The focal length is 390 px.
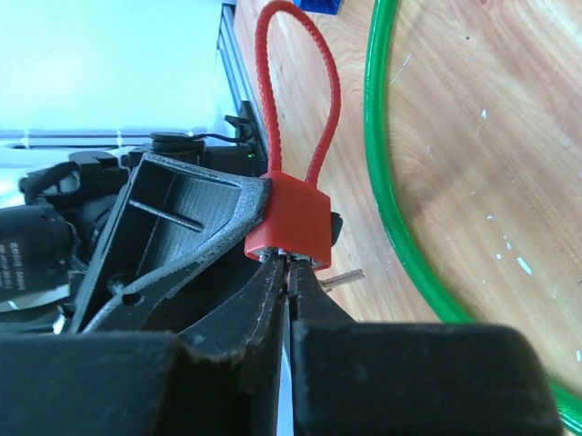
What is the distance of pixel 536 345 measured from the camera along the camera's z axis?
160 millimetres

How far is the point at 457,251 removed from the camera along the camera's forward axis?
7.79 inches

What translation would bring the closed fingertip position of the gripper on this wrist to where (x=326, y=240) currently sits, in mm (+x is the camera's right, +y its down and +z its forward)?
(15, -9, 1)

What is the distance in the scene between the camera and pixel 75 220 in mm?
274

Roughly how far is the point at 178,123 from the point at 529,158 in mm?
743

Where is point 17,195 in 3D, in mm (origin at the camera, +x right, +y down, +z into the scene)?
(-213, -17, 310)

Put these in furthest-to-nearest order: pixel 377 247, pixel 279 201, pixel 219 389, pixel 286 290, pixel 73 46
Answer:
1. pixel 73 46
2. pixel 377 247
3. pixel 279 201
4. pixel 286 290
5. pixel 219 389

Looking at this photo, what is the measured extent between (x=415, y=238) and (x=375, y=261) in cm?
4.9

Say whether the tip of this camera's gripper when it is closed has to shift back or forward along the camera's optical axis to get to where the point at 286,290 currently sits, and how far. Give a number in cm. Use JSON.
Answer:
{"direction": "back", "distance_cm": 3.7}

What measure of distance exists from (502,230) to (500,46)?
8.0 cm

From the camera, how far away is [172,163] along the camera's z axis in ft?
0.570

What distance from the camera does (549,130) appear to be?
0.147 meters

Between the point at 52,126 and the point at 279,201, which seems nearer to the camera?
the point at 279,201

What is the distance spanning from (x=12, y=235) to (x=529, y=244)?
10.49 inches

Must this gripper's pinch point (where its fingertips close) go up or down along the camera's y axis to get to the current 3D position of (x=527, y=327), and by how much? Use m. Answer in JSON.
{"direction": "down", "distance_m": 0.030}

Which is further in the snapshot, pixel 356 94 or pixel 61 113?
pixel 61 113

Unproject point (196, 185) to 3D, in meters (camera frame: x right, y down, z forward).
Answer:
(-0.041, -0.014, 0.172)

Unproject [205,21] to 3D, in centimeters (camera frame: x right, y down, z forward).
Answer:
(-14.2, -32.7, 64.9)

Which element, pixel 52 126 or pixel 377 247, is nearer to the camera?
pixel 377 247

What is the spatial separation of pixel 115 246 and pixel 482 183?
0.173m

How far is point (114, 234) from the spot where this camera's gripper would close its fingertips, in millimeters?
86

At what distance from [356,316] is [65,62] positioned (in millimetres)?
635

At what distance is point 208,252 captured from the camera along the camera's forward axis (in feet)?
0.497

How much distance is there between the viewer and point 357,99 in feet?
0.909

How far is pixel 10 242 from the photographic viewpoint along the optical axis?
8.82 inches

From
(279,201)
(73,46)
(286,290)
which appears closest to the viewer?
(286,290)

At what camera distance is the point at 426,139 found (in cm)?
21.3
